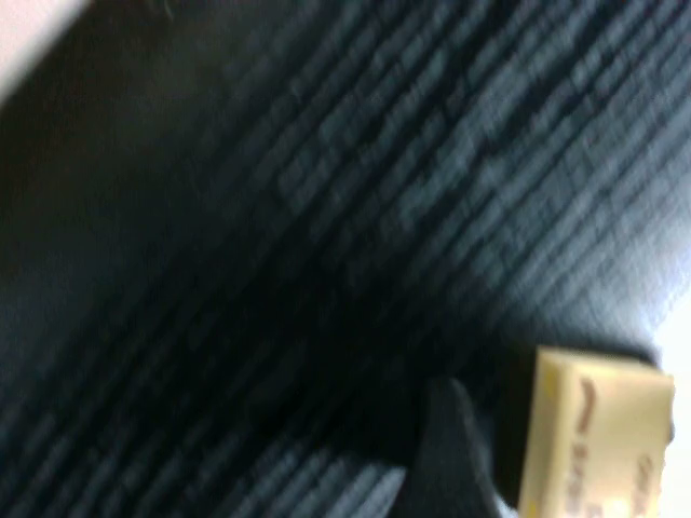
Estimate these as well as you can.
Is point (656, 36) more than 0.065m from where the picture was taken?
yes

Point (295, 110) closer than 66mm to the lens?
no

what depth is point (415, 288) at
11.1cm

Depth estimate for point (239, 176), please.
10.4cm

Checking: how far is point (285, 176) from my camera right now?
10.5cm

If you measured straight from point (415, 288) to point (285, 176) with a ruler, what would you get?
2.9cm

